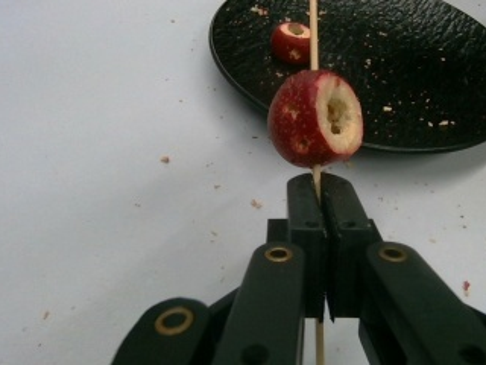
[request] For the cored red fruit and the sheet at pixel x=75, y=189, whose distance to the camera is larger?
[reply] the sheet
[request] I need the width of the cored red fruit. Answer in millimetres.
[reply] roughly 25 millimeters
